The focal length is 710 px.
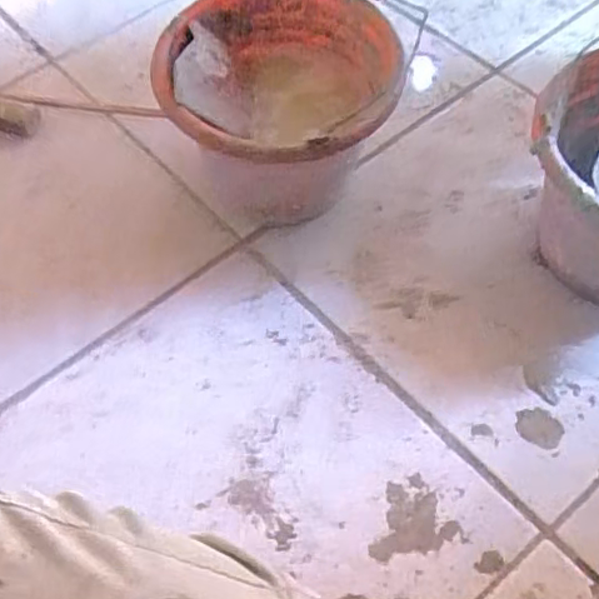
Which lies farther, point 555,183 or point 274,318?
point 274,318

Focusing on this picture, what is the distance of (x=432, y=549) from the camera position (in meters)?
0.584

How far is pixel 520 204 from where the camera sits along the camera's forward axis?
2.586ft

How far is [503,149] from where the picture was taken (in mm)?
863

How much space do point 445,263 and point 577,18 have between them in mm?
508

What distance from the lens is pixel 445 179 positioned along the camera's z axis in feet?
2.627

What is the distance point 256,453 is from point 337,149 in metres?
0.283

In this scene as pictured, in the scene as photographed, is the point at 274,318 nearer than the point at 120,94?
Yes

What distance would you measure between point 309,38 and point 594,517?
0.537m

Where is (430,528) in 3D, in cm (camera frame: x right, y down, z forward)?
(11.0, 19.2, 59.3)

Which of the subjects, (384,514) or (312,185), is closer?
(384,514)

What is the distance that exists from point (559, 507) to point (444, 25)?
0.656 m

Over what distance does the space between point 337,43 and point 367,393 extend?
0.371 m

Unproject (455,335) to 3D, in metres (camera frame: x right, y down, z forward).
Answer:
(0.151, 0.035, 0.692)

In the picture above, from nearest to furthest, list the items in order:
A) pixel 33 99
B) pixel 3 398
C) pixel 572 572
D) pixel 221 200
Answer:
pixel 572 572
pixel 3 398
pixel 221 200
pixel 33 99

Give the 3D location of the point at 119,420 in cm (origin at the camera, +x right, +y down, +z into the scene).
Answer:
(-16.8, 11.3, 64.6)

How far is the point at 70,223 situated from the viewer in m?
0.828

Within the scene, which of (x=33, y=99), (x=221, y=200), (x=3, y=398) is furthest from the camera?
(x=33, y=99)

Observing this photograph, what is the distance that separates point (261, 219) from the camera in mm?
754

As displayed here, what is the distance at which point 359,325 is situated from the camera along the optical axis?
69.5 cm

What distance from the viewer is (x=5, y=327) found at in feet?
2.335

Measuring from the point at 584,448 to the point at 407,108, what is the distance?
0.438 m

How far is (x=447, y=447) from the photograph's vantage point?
63.3 cm
